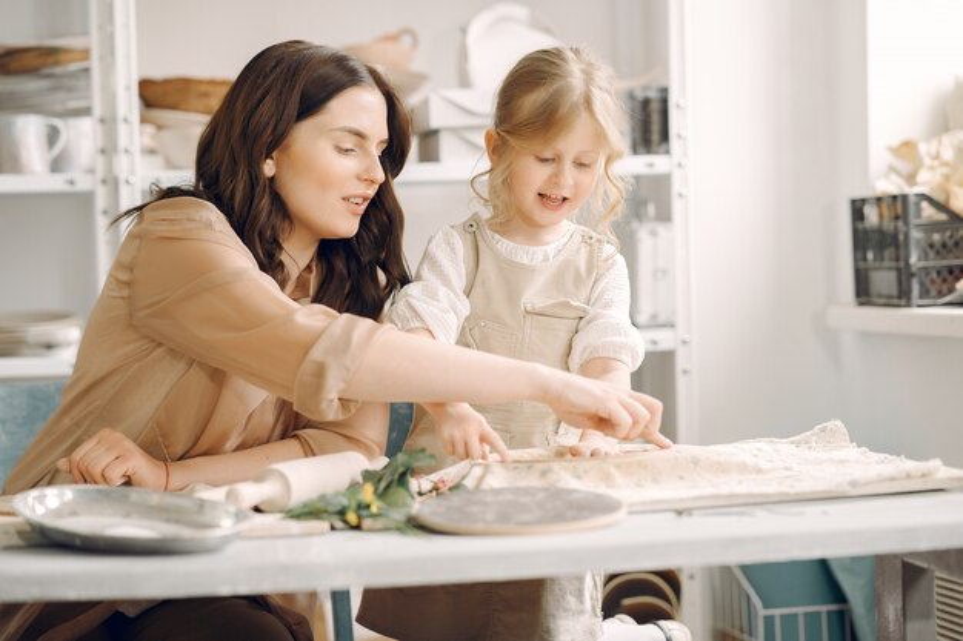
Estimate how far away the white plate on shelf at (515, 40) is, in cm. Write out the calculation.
Opposite edges: (467, 86), (546, 29)
True size ≈ 22.9 cm
Apparent size = √((546 - 467)² + (86 - 29)²) = 97 px
Focal length ≈ 1250 px
Depth = focal length · true size / apparent size = 1250 · 22.9 / 97 = 295.1 cm
